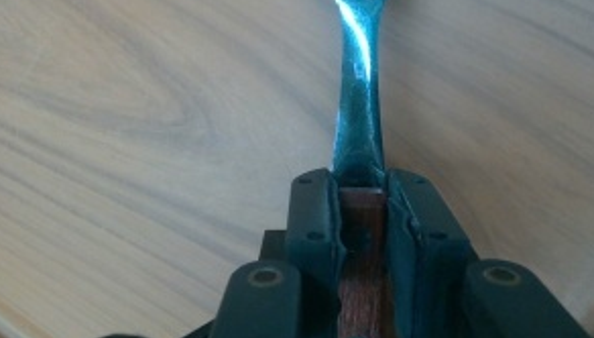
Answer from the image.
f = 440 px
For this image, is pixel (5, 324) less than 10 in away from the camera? Yes
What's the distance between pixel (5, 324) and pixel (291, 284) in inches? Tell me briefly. Estimated: 6.3 in.
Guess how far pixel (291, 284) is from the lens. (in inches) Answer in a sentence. It's 2.7 in away.
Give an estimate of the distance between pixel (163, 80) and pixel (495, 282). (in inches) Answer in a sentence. That's roughly 4.2 in.
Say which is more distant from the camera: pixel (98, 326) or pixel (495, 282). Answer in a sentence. Pixel (98, 326) is deeper.
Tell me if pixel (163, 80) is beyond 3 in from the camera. Yes
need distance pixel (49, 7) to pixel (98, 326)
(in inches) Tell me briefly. Best guess: 4.3 in.
